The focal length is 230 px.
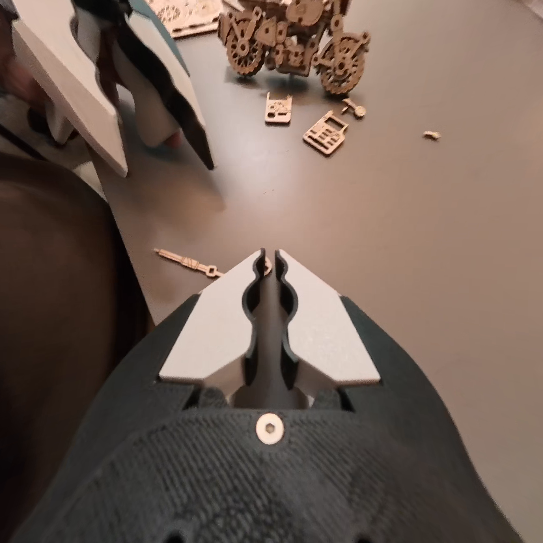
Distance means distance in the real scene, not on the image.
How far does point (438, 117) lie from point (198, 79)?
215mm

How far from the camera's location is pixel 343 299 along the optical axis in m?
0.093

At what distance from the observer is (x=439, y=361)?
140 mm

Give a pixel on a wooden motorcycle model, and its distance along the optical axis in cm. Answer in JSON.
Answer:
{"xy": [293, 47], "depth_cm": 18.1}

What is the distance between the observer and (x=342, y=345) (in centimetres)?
7.4

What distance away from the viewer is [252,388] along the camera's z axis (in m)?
0.139

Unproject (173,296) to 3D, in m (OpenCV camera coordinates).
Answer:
(-0.068, 0.017, 0.157)

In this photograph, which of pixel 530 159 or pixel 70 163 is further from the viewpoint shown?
pixel 70 163

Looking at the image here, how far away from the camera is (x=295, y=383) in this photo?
76 millimetres

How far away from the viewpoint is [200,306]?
88mm

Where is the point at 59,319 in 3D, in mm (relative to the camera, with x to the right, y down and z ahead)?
(-128, 29, 137)

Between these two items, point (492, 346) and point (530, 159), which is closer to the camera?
point (492, 346)

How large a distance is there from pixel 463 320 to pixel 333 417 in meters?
0.144

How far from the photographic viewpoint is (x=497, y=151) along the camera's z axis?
18.0cm

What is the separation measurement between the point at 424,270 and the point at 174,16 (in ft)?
1.119

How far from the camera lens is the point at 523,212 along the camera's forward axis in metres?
0.166

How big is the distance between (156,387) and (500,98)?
0.318m

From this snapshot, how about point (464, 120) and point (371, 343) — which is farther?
point (464, 120)
